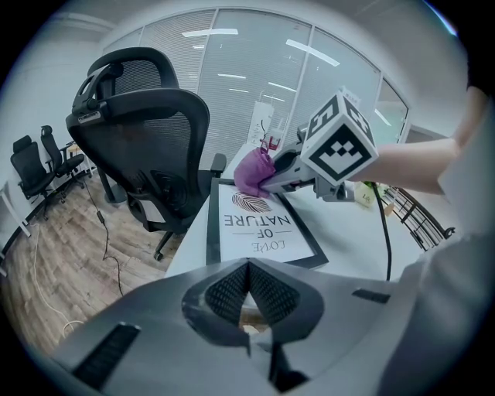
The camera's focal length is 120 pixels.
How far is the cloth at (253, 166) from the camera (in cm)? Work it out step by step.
Actual size ≈ 7.0 cm
Opposite edges: (239, 162), (274, 173)
Size in the image = √((274 - 239)² + (173 - 162)²) = 37 px
Depth = focal length · actual size / size in the image = 120 · 7.0 / 37 = 22.7 cm
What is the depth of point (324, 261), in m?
0.132
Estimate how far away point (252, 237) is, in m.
0.148
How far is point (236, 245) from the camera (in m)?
0.133
